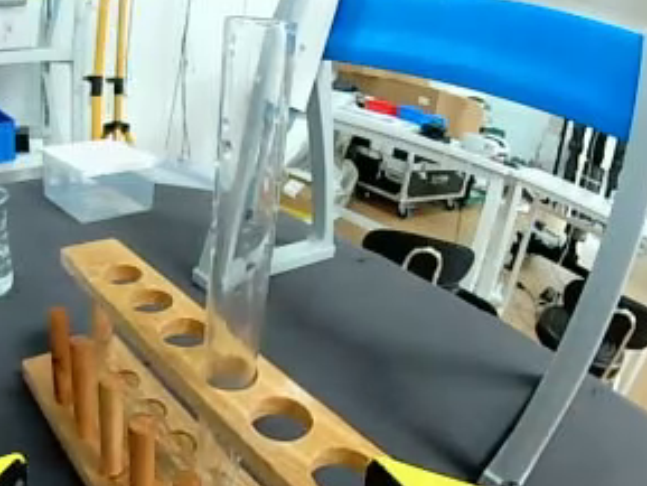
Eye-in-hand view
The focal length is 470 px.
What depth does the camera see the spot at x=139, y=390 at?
~9.6 in.
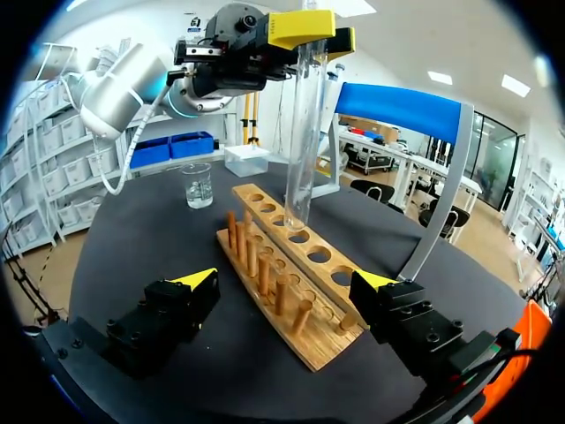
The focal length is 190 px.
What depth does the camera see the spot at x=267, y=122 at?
~95.3 in.
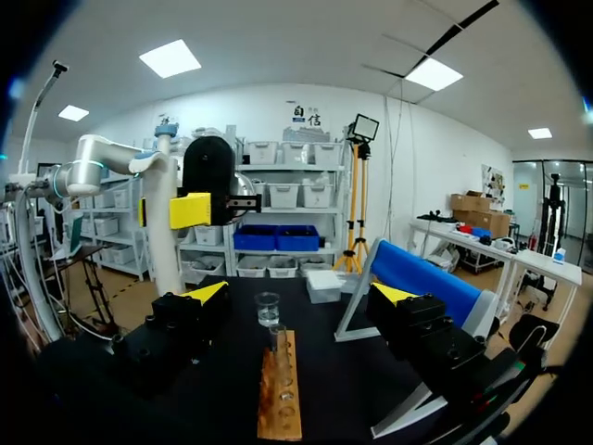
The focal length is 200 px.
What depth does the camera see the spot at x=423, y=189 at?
~100.7 in.
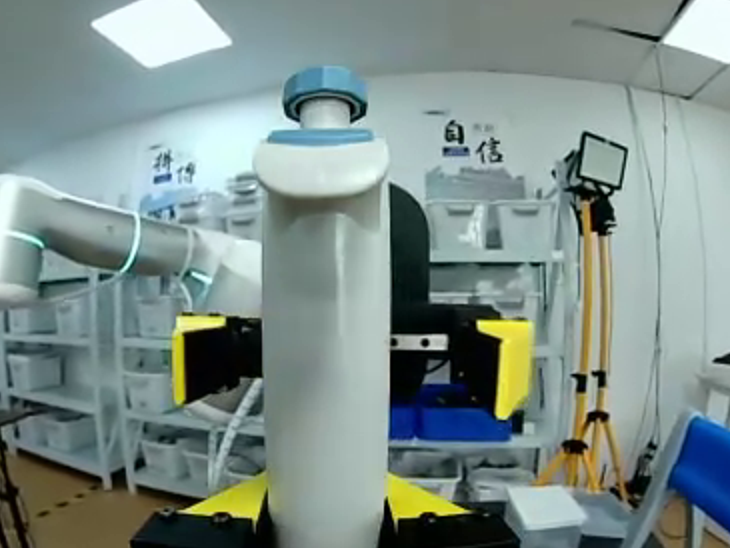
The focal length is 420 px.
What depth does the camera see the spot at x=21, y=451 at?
~89.4 in.
